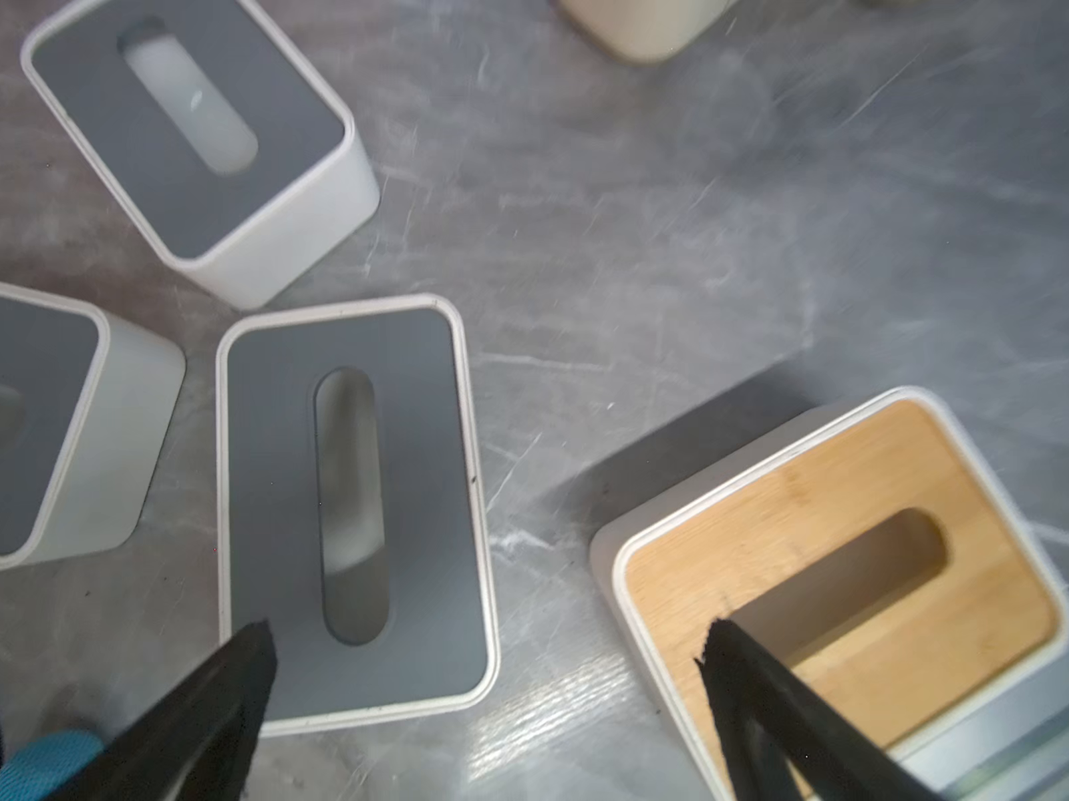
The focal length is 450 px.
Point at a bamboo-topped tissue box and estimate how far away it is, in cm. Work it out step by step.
Location: (851, 538)
Edge pixels: (661, 694), (1009, 498)
Size in pixels = √((1009 − 661)² + (694 − 498)²) = 399 px
Actual size ≈ 17.9 cm
Depth = focal length × actual size ÷ size in pixels = 450 × 17.9 ÷ 399 = 20.2 cm
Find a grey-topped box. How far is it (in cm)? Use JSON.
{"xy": [23, 393], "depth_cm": 21.9}
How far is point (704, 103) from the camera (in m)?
0.312
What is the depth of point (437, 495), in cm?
21.0
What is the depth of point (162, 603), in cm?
25.7
